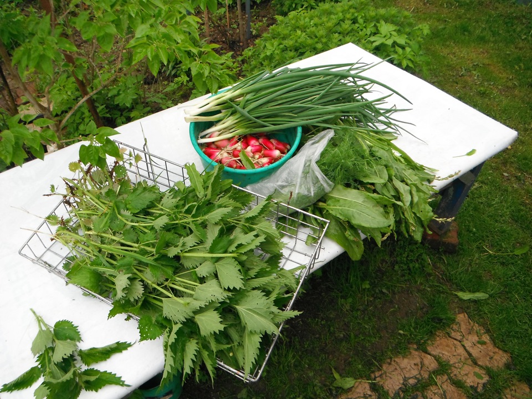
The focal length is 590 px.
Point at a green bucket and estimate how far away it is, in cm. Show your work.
Pixel: (246, 173)
Edge pixels: (195, 151), (293, 154)
Size in the image = √((293 − 195)² + (154 − 151)²) = 98 px
Real size ≈ 19.1 cm
Depth = focal length × real size / size in the image = 590 × 19.1 / 98 = 115.0 cm
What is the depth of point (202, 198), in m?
1.054
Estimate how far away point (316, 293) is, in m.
1.550
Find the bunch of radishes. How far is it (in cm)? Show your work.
Pixel: (250, 147)
Edge pixels: (203, 152), (289, 148)
Size in the image = √((289 − 203)² + (152 − 148)²) = 86 px
Real size ≈ 17.5 cm
Depth = focal length × real size / size in the image = 590 × 17.5 / 86 = 120.1 cm
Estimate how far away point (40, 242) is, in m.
1.123
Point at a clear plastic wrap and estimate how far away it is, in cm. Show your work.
Pixel: (298, 175)
Edge pixels: (274, 199), (333, 134)
Size in the image = √((333 − 274)² + (199 − 134)²) = 88 px
Real size ≈ 16.9 cm
Depth = focal length × real size / size in the image = 590 × 16.9 / 88 = 113.3 cm
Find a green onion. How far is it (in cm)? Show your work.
Pixel: (295, 102)
Edge pixels: (185, 112), (398, 92)
Size in the image = √((398 − 185)² + (112 − 92)²) = 214 px
Real size ≈ 44.3 cm
Depth = focal length × real size / size in the image = 590 × 44.3 / 214 = 122.1 cm
